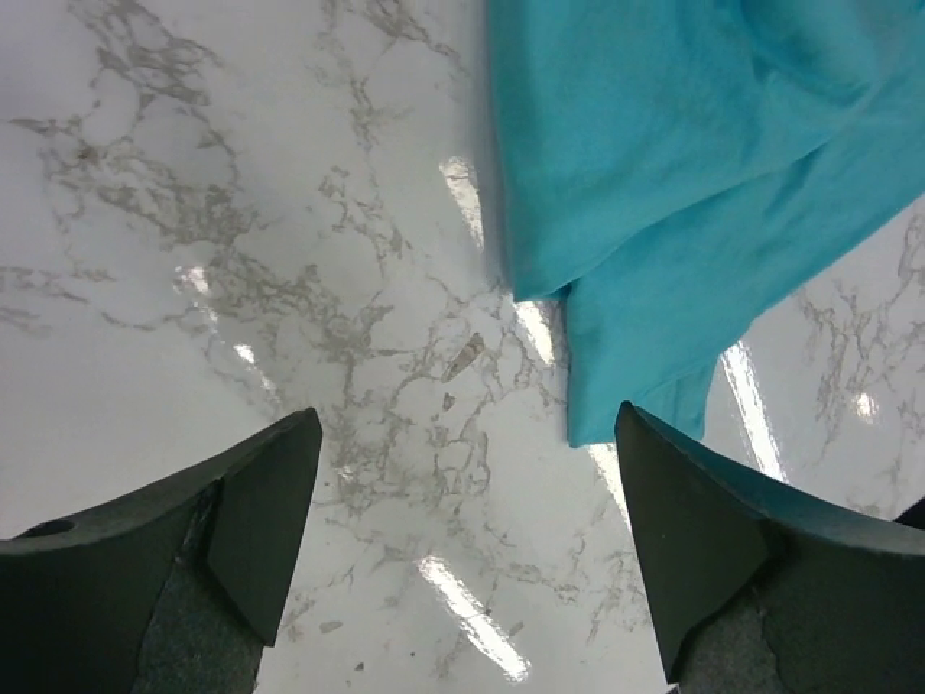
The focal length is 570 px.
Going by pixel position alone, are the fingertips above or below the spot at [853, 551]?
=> Above
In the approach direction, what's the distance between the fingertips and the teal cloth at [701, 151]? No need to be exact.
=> ~13cm
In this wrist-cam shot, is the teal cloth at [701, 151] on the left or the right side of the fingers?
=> Right
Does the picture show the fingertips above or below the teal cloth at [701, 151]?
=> Below
